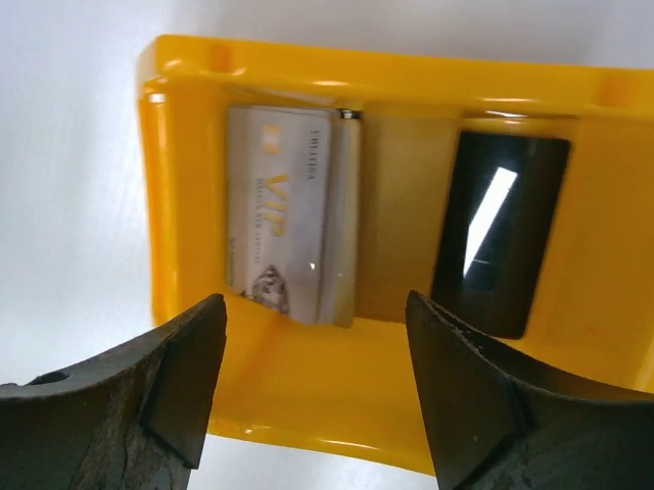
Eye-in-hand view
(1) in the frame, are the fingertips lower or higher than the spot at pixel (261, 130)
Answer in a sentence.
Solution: In the frame, the fingertips appear lower than the spot at pixel (261, 130).
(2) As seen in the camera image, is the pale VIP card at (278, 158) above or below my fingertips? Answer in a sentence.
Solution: The pale VIP card at (278, 158) appears above the fingertips in the camera image.
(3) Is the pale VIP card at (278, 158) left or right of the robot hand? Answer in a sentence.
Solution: Measured against the claw, the pale VIP card at (278, 158) lies left.
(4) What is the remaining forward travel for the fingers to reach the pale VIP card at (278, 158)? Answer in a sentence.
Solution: Measured along the approach axis, the fingertips are short of the pale VIP card at (278, 158) by 1.8 inches.
